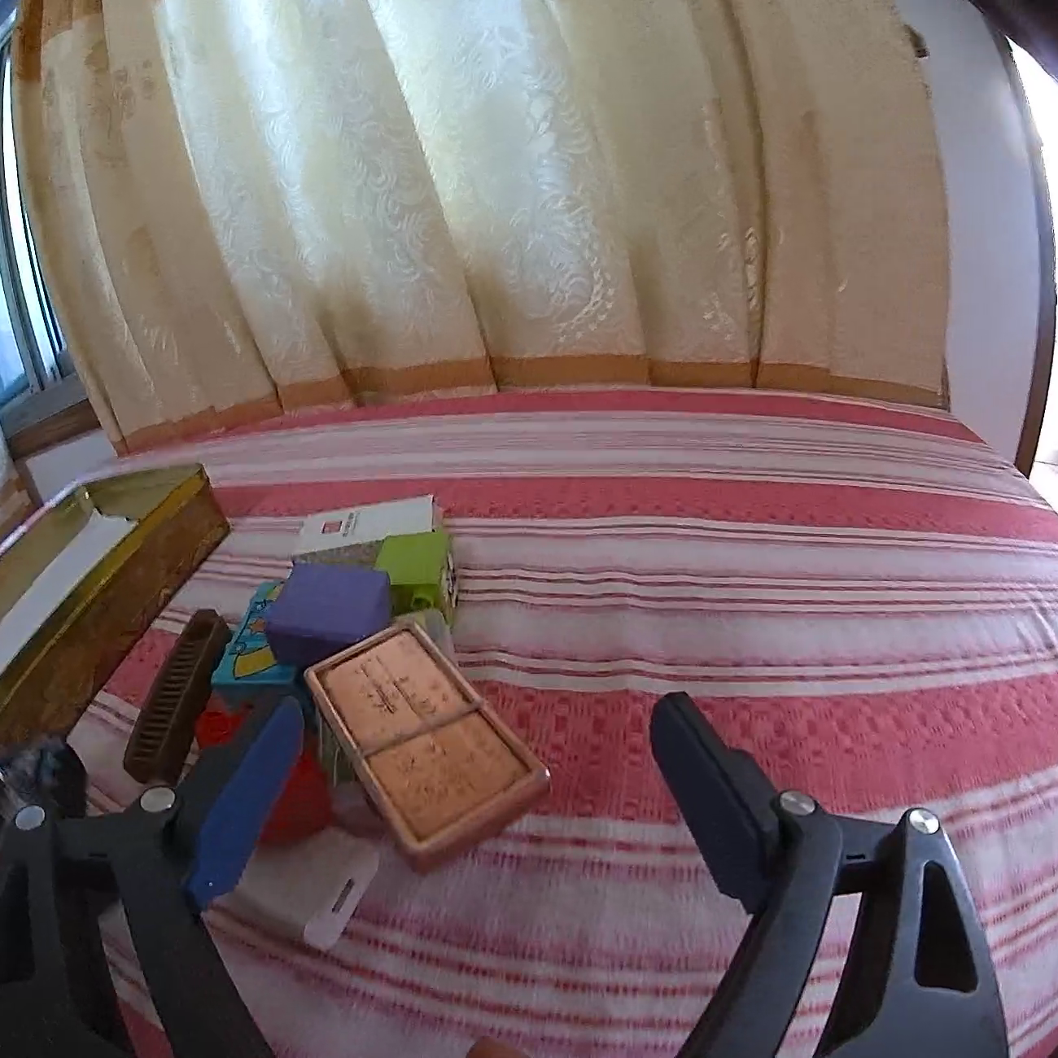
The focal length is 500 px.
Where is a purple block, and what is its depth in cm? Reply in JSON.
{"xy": [326, 608], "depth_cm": 17.0}
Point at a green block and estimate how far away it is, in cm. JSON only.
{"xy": [417, 563], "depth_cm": 21.3}
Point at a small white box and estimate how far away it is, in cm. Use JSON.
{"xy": [344, 538], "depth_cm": 24.9}
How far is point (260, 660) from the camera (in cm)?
17.7
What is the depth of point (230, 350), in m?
0.482
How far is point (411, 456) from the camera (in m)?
0.383
